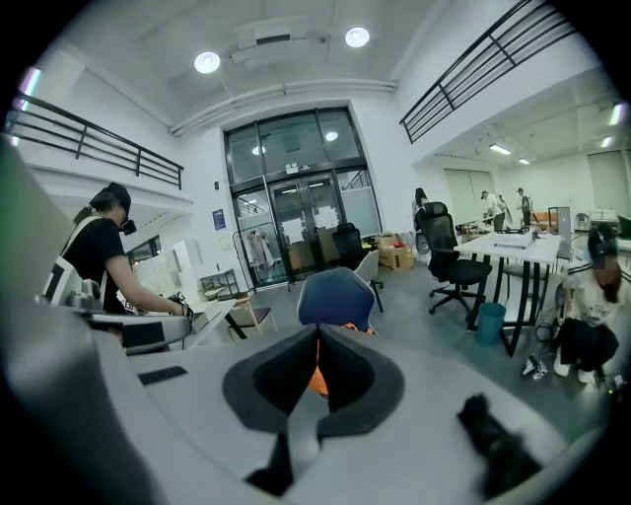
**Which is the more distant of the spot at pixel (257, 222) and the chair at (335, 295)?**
The spot at pixel (257, 222).

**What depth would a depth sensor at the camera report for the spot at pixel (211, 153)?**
9.4 feet.

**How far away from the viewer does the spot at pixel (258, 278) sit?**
12.3 feet.

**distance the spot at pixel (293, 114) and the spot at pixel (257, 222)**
10.3 feet.

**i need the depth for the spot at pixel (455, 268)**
3.9 feet.

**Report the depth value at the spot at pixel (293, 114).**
10.5 feet.

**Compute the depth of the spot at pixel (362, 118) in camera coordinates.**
10.0 feet.

